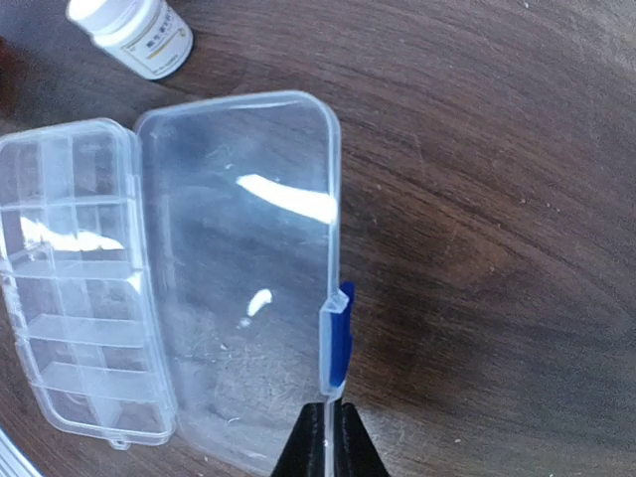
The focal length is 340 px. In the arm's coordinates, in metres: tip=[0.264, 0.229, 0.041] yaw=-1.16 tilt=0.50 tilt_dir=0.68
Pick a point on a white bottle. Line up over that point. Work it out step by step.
White bottle: at (140, 32)
Going straight down, the gripper lands at: (328, 416)
Offset right in the picture ≈ -0.074 m
Offset up in the picture ≈ 0.139 m
Picture right, in the arm's axes = (cos(yaw), sin(yaw)) = (cos(-1.16), sin(-1.16)) = (0.399, -0.917)
Picture up, in the arm's axes = (-sin(yaw), cos(yaw)) = (0.917, 0.399)
Move = offset right · picture right + offset up · picture up = -0.074 · (0.399, -0.917) + 0.139 · (0.917, 0.399) = (0.098, 0.123) m
New position = tip + move = (0.264, 0.229) + (0.098, 0.123) = (0.362, 0.352) m
Length of the move = √(0.098² + 0.123²) = 0.157 m
Lined up already (within 0.02 m)? 0.157 ≥ 0.02, so no
